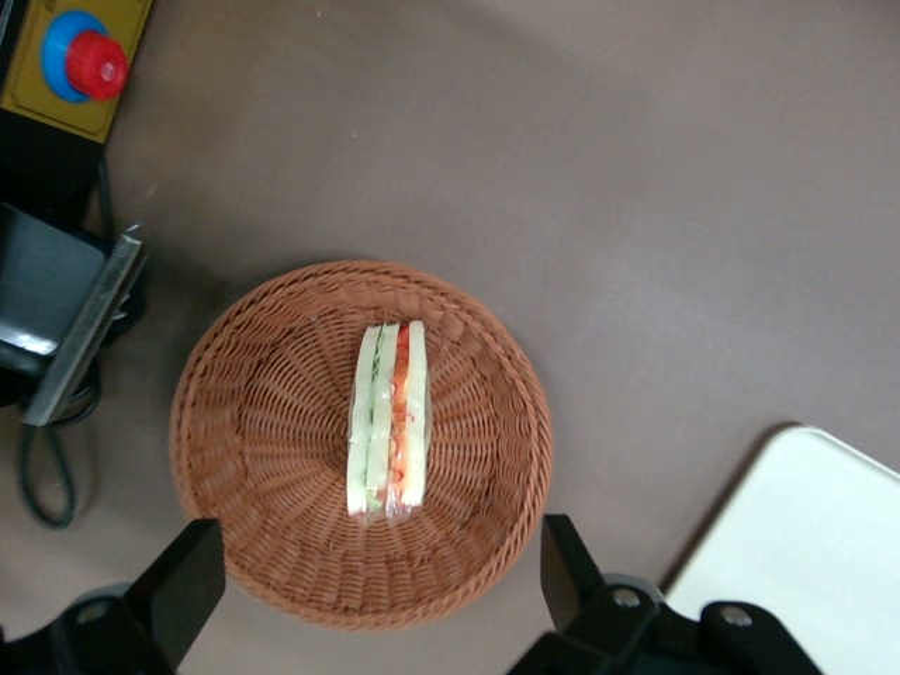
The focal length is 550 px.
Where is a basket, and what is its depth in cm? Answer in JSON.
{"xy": [252, 422], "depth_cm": 45.9}
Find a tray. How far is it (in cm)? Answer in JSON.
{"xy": [800, 547], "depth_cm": 47.4}
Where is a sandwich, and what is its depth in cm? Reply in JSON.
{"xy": [387, 422], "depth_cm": 37.2}
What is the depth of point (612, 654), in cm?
8.8
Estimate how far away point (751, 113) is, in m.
0.429
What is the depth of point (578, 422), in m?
0.464
